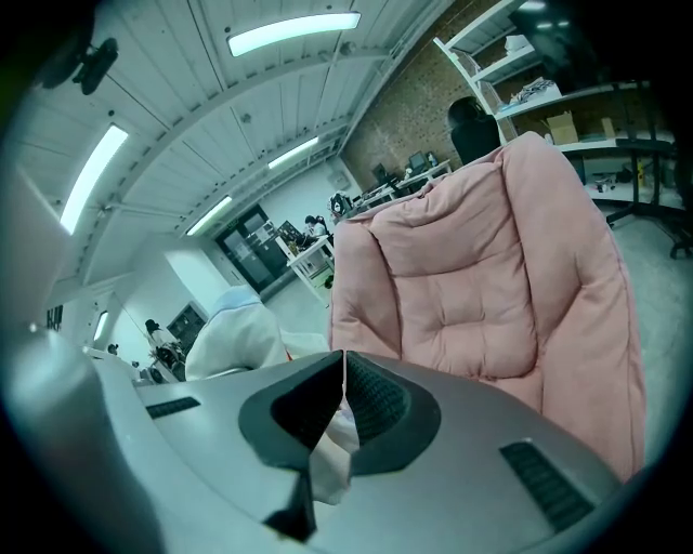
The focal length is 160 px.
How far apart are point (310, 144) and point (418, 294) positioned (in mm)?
4046

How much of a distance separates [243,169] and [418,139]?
3.603 metres

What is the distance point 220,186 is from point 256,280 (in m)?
2.739

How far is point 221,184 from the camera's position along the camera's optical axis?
2754 millimetres

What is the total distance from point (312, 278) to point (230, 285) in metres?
2.700

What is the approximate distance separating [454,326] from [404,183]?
305.3cm

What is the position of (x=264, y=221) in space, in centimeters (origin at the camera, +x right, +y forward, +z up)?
(-243.0, 442.8, 157.3)

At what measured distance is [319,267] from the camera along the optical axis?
9.717 ft

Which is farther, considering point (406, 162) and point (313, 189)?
point (313, 189)

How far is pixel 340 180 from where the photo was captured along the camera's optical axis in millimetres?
4816

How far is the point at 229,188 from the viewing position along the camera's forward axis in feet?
9.459

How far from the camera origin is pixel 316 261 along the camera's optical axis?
2.936m

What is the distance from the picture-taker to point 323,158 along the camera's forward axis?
4.426 meters

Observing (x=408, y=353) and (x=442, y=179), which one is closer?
(x=442, y=179)

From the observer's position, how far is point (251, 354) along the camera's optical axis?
4.99 inches

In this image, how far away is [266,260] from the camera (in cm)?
458.3

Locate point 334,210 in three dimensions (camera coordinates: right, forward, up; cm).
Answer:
(-22.0, 263.5, 107.3)

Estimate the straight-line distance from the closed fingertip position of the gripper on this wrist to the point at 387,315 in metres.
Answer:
0.374

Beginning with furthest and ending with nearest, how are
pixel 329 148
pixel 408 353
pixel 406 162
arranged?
pixel 329 148 > pixel 406 162 > pixel 408 353

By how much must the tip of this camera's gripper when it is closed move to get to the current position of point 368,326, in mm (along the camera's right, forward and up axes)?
(67, 338, -92)

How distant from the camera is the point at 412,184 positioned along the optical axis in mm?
2680

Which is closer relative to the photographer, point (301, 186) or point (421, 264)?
point (421, 264)

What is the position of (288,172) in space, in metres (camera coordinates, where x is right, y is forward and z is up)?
(-1.720, 4.223, 2.998)

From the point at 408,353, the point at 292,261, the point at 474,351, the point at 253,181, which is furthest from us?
the point at 253,181

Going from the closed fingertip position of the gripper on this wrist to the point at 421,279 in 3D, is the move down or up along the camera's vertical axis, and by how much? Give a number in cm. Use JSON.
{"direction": "up", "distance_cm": 3.9}

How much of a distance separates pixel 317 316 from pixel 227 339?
6.999 feet

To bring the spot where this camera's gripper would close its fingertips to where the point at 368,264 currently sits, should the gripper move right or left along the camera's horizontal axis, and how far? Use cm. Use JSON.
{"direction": "right", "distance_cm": 7.0}
